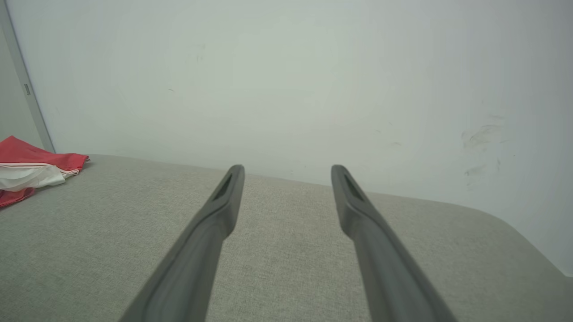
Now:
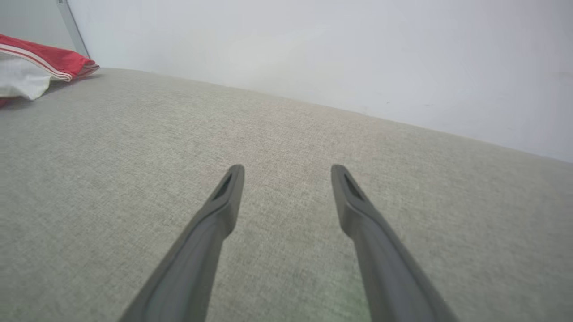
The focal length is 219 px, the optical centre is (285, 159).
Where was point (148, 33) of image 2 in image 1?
[117, 122]
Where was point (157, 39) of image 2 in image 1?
[125, 127]
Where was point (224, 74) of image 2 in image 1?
[185, 153]
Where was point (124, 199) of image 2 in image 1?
[153, 250]
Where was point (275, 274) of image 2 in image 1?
[235, 268]
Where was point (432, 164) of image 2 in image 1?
[313, 210]
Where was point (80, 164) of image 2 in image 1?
[115, 235]
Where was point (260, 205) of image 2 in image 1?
[225, 242]
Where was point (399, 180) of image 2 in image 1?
[294, 220]
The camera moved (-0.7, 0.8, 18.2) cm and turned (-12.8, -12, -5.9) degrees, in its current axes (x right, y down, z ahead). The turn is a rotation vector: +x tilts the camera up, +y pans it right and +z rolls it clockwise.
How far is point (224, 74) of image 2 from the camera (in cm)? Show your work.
Same point in image 1: (185, 153)
Lens distortion: small
Without the rotation = (185, 153) rotated by (12.8, 12, 5.9) degrees = (237, 97)
Shift in y = 97 − 74 = 23 px
Pixels from centre = 97 − 159 = -62 px
Depth = (focal length × move down − pixels from centre × move ahead) / shift = (219 × 0.8 − (-62) × 18.2) / 23 = (175.2 − (-1128.4)) / 23 = 1303.6 / 23 = 56.7 cm
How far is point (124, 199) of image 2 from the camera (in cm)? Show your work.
Same point in image 1: (153, 250)
Lens distortion: small
Without the rotation = (153, 250) rotated by (12.8, 12, 5.9) degrees = (210, 181)
Shift in x = 210 − 124 = 86 px
Pixels from centre = 210 − 285 = -75 px
Depth = (focal length × move right − pixels from centre × move ahead) / shift = (219 × (-0.7) − (-75) × 18.2) / 86 = (-153.3 − (-1365)) / 86 = 1211.7 / 86 = 14.1 cm
